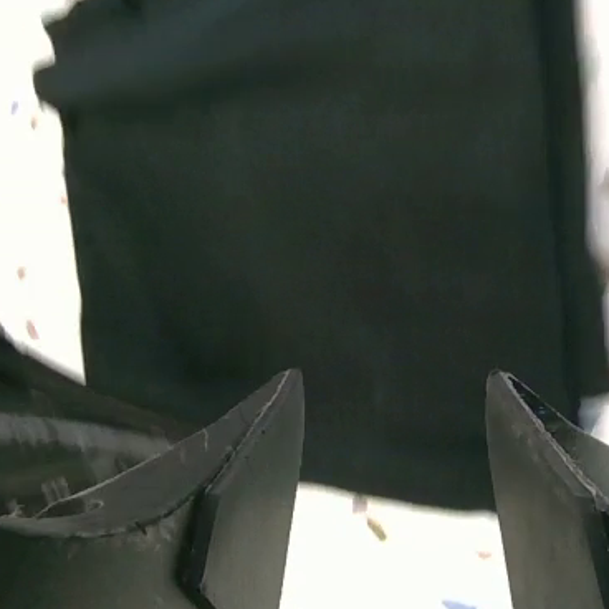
The black t-shirt seen at (328, 167) has a depth from the camera of 266 mm.
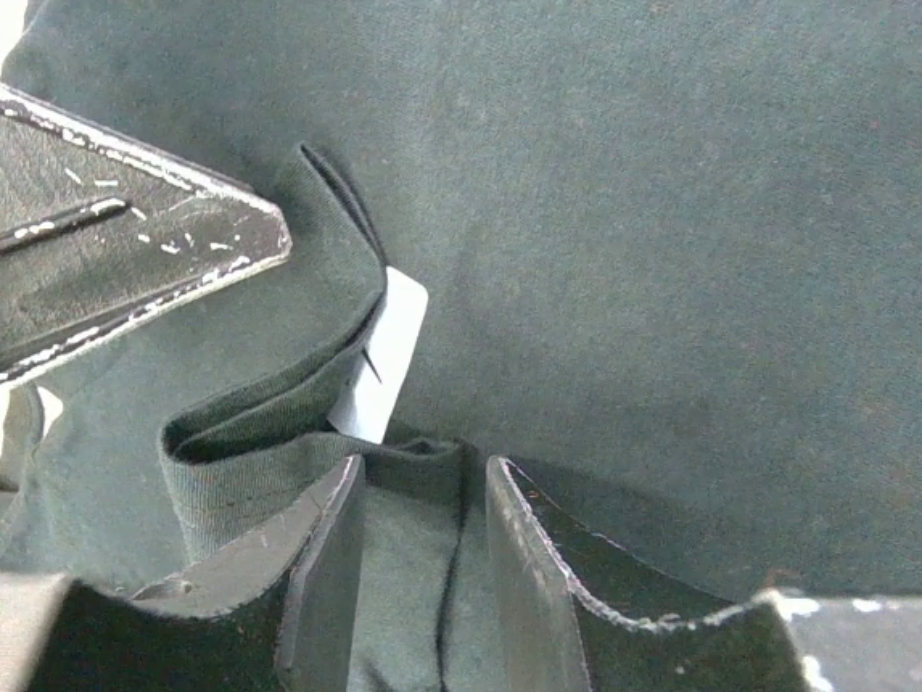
The white tag has a depth from the camera of 174 mm.
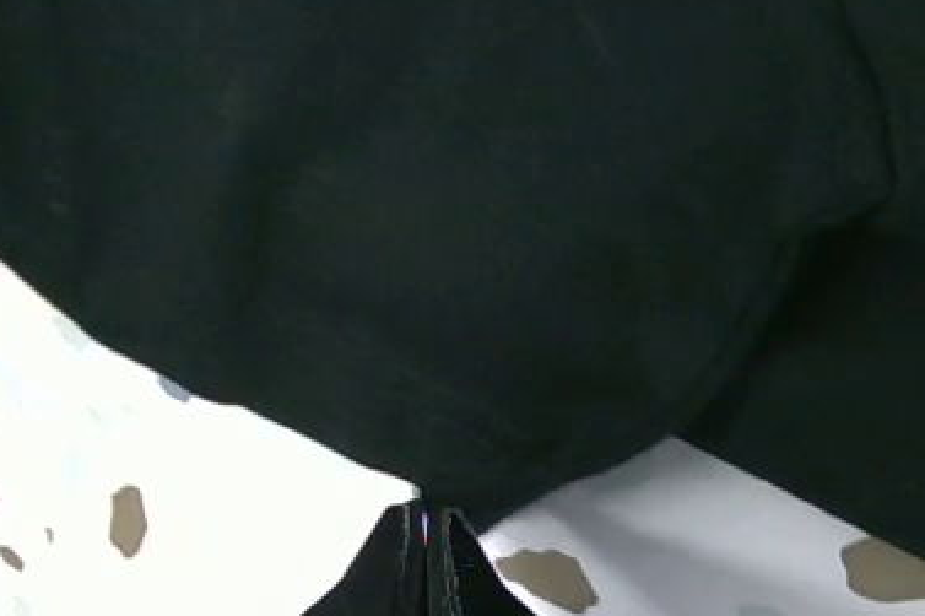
The dark cloth seen at (445, 136) has a depth from the camera of 140 mm.
